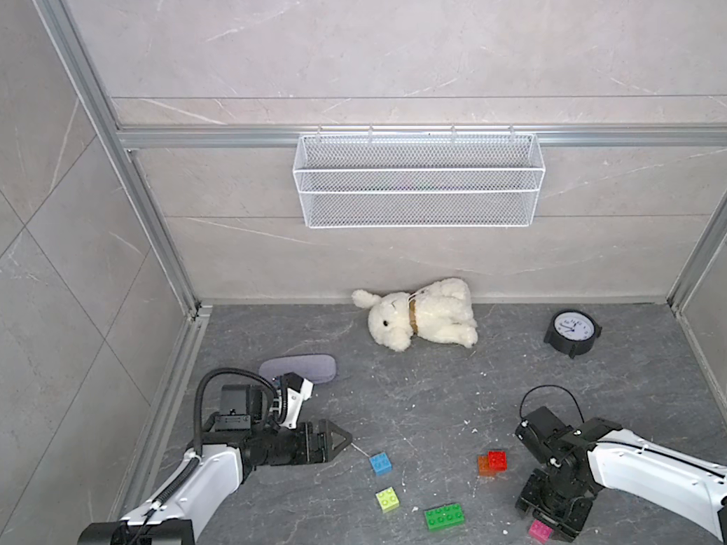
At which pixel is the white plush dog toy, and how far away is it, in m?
(440, 308), 1.077 m
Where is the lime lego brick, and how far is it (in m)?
(388, 499), 0.901 m
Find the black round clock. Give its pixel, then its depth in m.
(571, 333), 1.132 m
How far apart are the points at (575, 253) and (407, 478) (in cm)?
63.5
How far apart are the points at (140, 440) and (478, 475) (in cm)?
69.9
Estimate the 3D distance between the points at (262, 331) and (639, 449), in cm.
85.2
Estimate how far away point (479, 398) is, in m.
1.055
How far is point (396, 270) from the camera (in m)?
1.199
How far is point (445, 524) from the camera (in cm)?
88.1
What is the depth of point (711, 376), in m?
1.154
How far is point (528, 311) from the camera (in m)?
1.213
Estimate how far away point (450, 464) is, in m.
0.965
